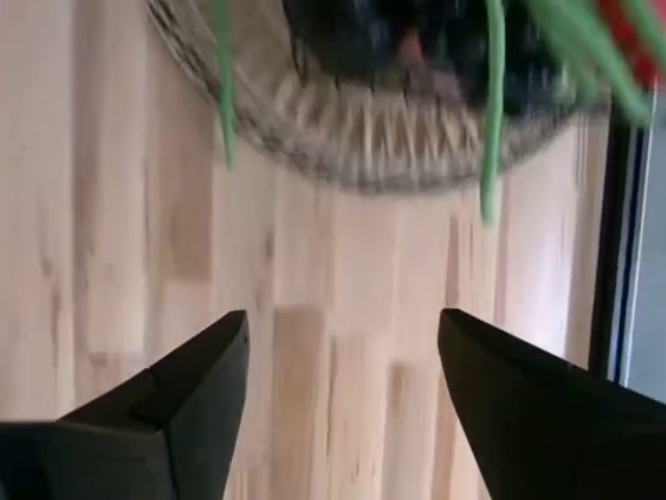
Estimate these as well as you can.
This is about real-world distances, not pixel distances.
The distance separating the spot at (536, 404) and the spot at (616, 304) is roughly 14.9 in.
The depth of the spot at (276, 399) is 12.8 in.
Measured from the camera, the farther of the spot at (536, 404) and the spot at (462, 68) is the spot at (462, 68).
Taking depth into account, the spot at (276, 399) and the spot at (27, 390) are 6.5 in apart.
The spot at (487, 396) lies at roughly 3.3 in from the camera.
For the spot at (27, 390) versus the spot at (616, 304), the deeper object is the spot at (616, 304).
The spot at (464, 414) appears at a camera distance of 3.6 in.
